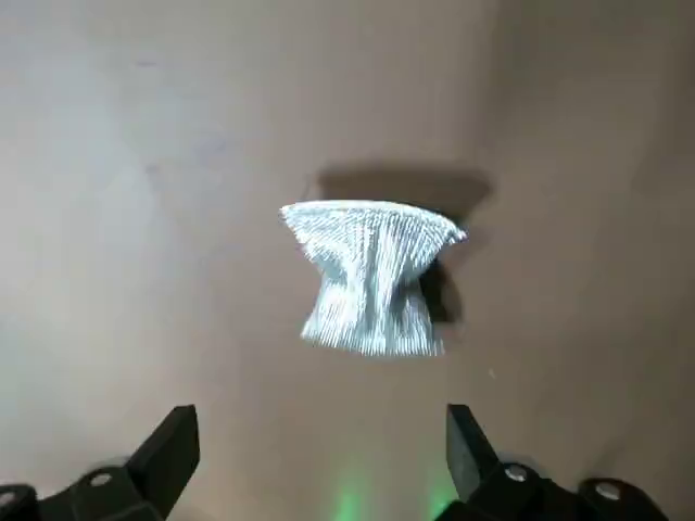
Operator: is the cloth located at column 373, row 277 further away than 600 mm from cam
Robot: nope
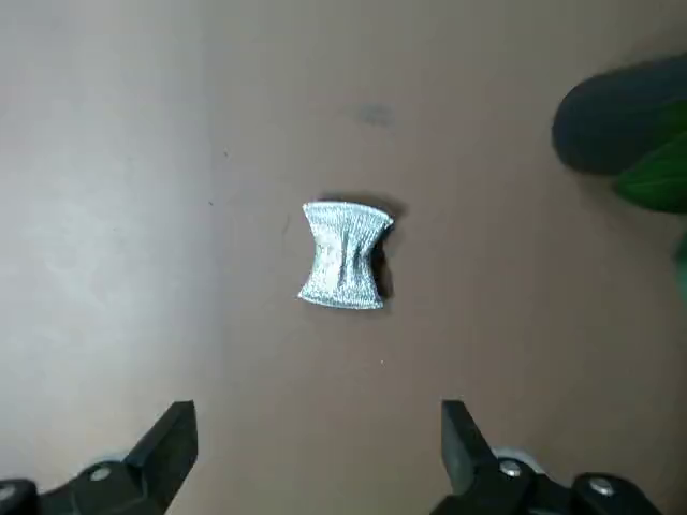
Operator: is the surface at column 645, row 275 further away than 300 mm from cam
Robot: yep
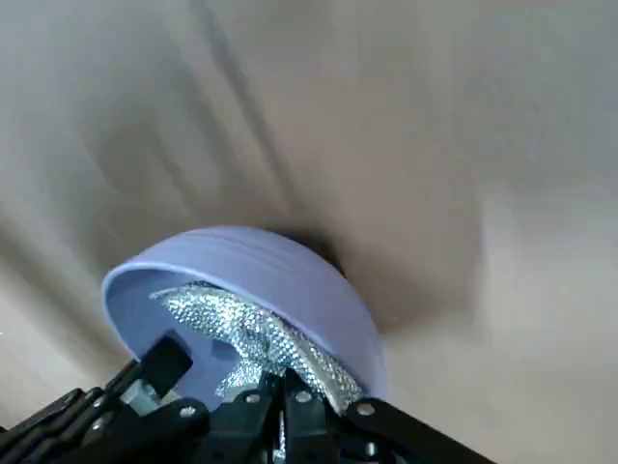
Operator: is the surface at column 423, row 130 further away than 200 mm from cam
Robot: nope
